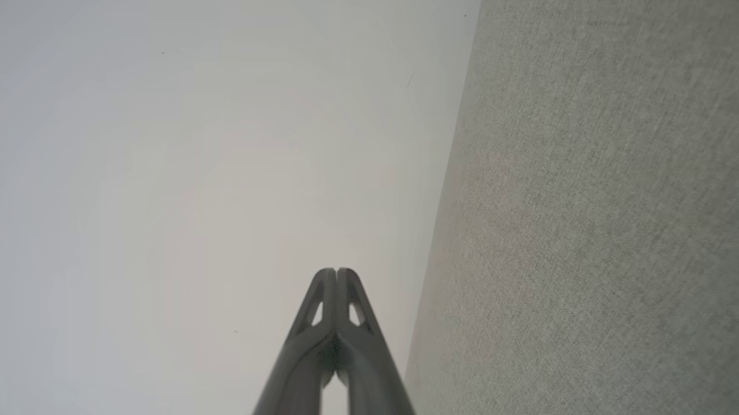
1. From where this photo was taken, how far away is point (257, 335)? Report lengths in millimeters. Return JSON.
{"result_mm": 671}
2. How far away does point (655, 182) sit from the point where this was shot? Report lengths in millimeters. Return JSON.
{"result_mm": 147}
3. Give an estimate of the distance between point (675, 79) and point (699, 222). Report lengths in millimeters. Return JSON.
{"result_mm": 53}
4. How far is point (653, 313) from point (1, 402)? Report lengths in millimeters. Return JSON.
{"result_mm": 1013}
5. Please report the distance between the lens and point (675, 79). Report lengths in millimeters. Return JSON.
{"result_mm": 140}
